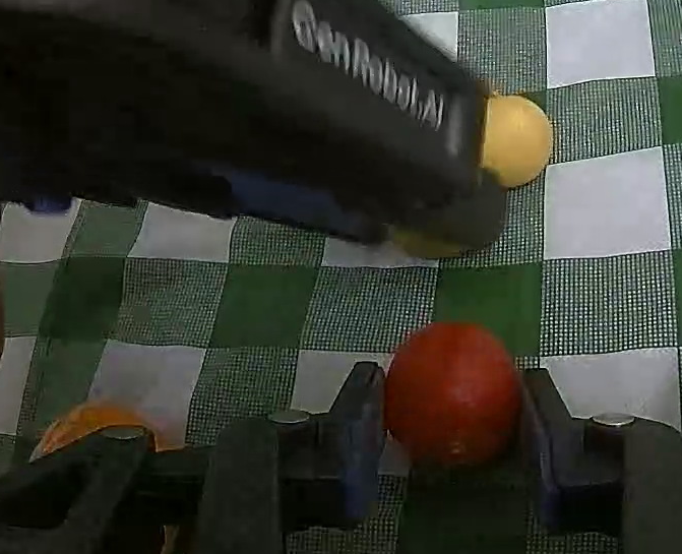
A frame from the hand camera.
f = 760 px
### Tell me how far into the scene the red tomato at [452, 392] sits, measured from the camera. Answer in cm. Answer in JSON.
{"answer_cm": 13.5}

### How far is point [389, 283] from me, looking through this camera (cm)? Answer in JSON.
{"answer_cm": 20.1}

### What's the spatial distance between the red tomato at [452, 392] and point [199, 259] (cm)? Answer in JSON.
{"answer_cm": 11.1}

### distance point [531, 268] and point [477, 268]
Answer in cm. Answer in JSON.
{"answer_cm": 1.4}

